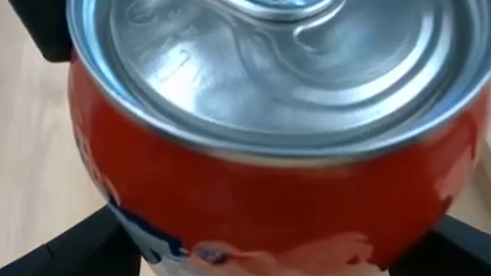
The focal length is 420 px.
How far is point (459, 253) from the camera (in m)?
0.07
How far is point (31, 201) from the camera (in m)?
0.27
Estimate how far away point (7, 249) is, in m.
0.26
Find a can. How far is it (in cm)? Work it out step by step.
Position in the image: (289, 22)
Opposite edges: (74, 123), (486, 123)
Span in the image = 486 - 74 = 412 px
Physical span ≈ 5.7 cm
Depth = focal length × physical span / span in the image = 420 × 5.7 / 412 = 5.8 cm
